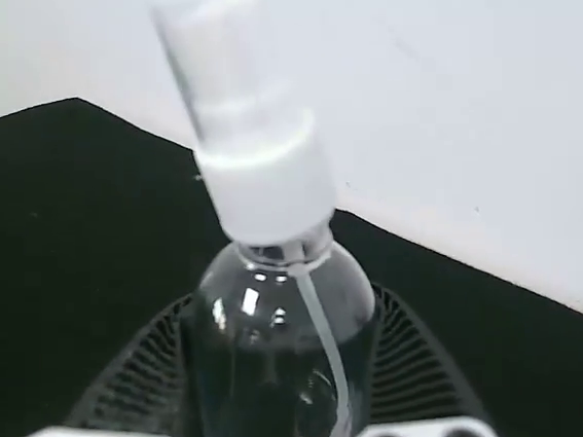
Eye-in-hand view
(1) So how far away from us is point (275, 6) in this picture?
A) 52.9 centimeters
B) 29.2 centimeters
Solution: B)
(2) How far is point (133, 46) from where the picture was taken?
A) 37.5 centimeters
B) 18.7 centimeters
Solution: A)
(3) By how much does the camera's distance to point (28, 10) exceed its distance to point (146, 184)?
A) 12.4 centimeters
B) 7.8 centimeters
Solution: A)
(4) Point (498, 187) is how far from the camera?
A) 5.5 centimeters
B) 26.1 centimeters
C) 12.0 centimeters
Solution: B)
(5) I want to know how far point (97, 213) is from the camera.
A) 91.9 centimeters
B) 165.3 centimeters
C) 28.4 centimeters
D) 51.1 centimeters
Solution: C)
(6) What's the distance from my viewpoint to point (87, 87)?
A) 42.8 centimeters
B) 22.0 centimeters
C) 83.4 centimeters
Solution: A)
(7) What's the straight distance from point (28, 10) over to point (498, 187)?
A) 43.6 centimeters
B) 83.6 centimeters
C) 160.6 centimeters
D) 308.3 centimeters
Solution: A)
